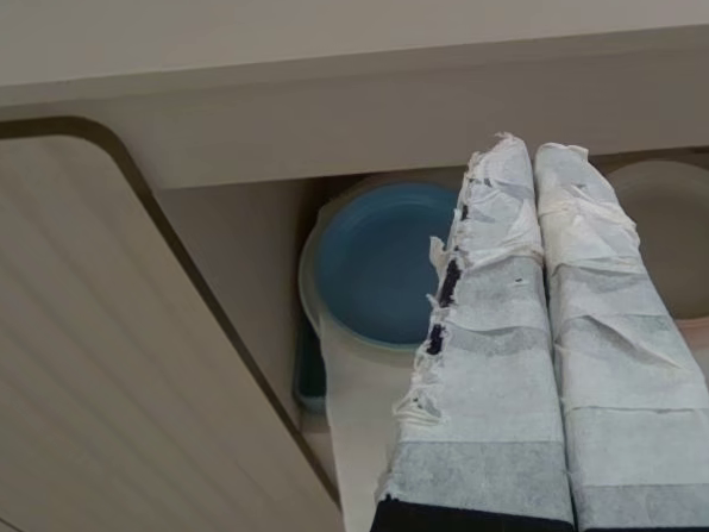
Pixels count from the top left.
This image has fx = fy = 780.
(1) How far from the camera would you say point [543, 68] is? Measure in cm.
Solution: 38.9
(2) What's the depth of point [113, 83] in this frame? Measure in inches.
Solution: 16.9
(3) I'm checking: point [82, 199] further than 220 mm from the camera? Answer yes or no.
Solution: yes
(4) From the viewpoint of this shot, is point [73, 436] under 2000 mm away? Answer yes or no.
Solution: yes
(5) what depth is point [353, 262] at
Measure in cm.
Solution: 81.5
